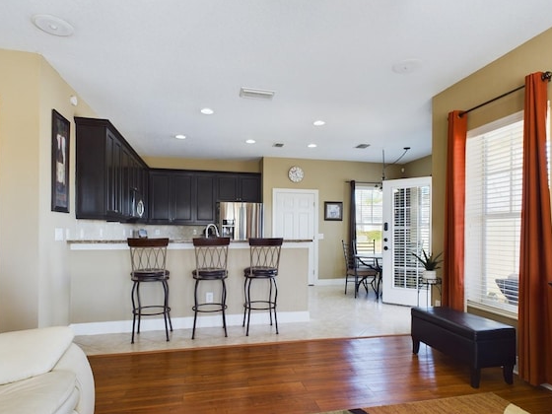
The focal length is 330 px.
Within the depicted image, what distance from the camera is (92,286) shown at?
3703 millimetres

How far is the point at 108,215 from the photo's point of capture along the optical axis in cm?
392

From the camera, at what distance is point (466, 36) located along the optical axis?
8.29ft

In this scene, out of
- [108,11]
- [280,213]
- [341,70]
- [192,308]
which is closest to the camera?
[108,11]

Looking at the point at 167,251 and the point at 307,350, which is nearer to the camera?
the point at 307,350

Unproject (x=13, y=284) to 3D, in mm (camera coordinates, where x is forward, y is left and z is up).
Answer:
(2736, 2142, -632)

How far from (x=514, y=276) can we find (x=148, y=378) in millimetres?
3072

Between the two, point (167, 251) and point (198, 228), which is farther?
point (198, 228)

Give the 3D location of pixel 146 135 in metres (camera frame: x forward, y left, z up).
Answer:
(5.32, 2.06, 1.13)

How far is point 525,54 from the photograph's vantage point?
2.61 m

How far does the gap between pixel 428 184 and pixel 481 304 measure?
2351 mm

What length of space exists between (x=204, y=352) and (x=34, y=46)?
2.96 m

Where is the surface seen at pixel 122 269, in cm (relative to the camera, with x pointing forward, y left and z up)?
(378, 173, -71)

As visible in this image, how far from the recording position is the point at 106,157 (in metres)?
3.82

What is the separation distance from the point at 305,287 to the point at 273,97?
92.2 inches

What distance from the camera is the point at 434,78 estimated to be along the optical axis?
320 centimetres

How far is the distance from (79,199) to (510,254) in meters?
4.26

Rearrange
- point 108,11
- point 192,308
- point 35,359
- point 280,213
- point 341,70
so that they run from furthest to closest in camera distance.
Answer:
point 280,213 → point 192,308 → point 341,70 → point 108,11 → point 35,359

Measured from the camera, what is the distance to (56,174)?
3.11 metres

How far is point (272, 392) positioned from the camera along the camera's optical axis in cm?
235

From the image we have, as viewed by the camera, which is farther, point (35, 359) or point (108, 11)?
point (108, 11)

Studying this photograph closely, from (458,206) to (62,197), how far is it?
3826 millimetres

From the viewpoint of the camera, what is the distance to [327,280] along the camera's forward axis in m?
6.95
